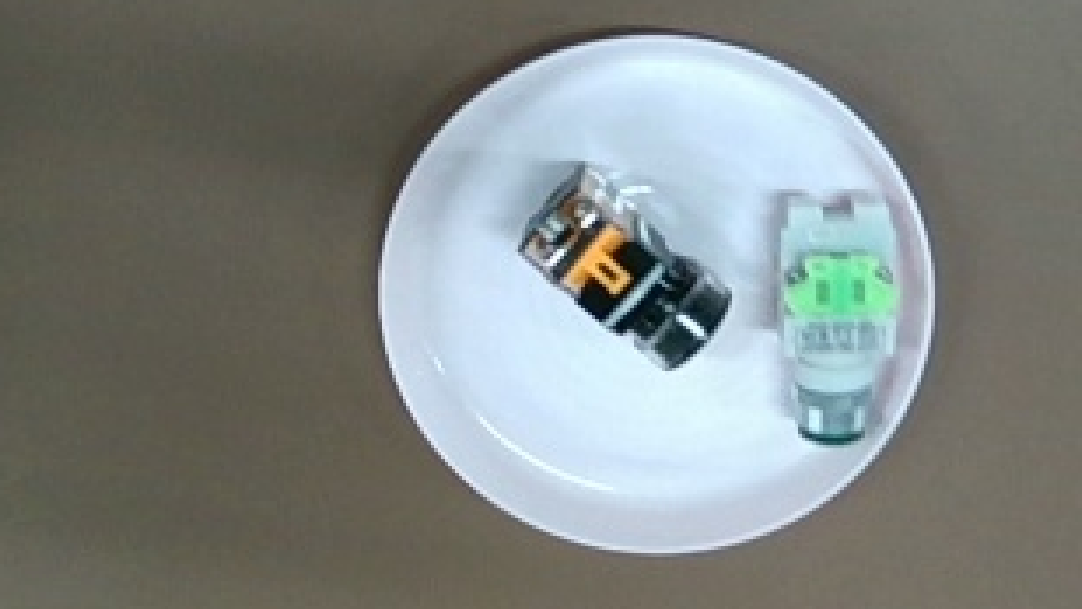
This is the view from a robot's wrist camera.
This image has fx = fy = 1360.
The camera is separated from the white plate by 0.479 meters.
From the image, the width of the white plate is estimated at 0.184 meters.
